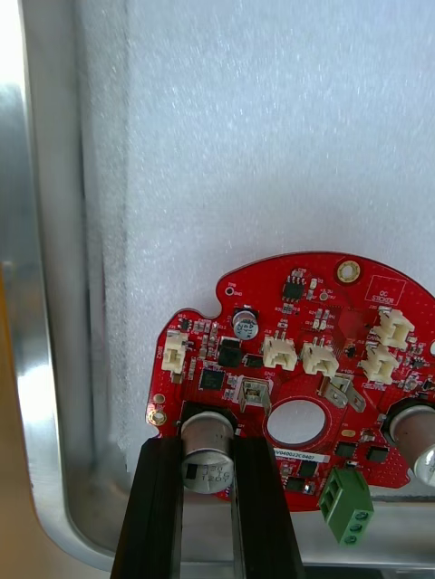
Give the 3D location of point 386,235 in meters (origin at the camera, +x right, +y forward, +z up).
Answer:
(0.057, 0.114, 0.015)

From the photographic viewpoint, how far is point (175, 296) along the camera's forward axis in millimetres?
118

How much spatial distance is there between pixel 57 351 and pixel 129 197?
1.95 inches

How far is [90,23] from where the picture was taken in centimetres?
8.9

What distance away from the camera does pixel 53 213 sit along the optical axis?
9.0 cm

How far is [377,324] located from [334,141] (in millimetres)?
56

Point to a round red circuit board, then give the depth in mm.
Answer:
(308, 361), 106 mm

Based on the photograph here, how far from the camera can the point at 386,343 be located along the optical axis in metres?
0.108

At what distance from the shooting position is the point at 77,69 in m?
0.091

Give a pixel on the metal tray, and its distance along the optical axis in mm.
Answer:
(41, 379), 102 mm

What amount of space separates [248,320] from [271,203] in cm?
3.7

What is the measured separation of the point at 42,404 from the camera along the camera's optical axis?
105 millimetres

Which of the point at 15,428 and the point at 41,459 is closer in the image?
the point at 41,459

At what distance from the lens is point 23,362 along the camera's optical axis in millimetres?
100

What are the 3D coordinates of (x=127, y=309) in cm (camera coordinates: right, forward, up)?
(-2.7, 11.9, -1.0)

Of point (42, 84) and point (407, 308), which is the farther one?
point (407, 308)

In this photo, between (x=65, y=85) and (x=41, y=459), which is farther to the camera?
(x=41, y=459)

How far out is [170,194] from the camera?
10.6 cm

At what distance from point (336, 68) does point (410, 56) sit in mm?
20
